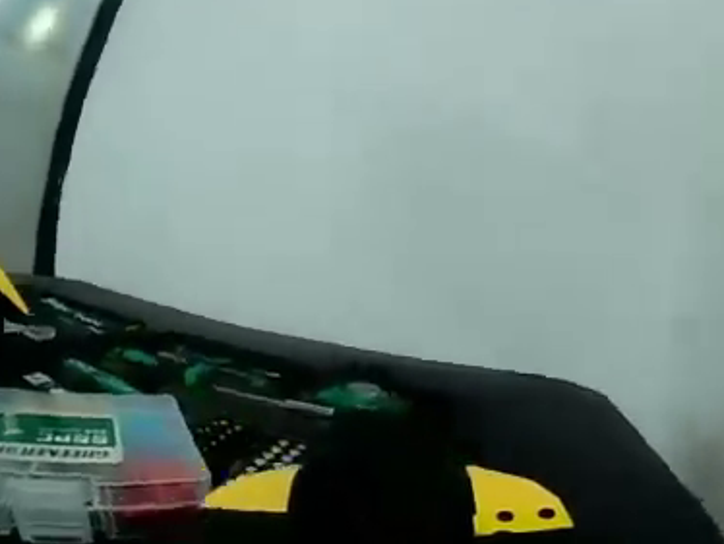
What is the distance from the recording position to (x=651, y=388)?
0.386 m

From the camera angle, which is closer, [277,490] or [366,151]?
[277,490]

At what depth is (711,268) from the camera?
362 millimetres

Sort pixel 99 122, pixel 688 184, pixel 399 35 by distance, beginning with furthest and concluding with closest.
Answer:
pixel 99 122
pixel 399 35
pixel 688 184

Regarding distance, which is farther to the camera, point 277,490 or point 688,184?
point 688,184

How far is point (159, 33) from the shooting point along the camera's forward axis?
1.894 ft

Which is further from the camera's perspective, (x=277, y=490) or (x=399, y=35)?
(x=399, y=35)

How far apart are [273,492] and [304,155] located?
0.460 m

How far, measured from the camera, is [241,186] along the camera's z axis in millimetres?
521

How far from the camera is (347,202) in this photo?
0.482 meters

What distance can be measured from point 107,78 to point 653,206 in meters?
0.913

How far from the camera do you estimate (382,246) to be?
0.471 m

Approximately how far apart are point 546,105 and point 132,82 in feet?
2.185

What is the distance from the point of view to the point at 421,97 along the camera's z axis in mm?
458

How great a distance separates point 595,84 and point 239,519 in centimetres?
52.8

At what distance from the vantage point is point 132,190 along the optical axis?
1.901 ft

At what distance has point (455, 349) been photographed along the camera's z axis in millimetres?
450

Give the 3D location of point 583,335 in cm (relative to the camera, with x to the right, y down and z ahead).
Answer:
(25.0, 7.2, 41.0)

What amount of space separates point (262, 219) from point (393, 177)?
17.6 centimetres

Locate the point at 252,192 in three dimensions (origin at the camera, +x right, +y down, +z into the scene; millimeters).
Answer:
(-144, -104, 517)

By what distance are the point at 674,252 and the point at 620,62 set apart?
9.67 inches

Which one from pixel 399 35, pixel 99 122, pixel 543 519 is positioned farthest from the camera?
pixel 99 122

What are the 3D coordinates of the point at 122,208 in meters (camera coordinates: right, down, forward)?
(-0.395, -0.107, 0.586)
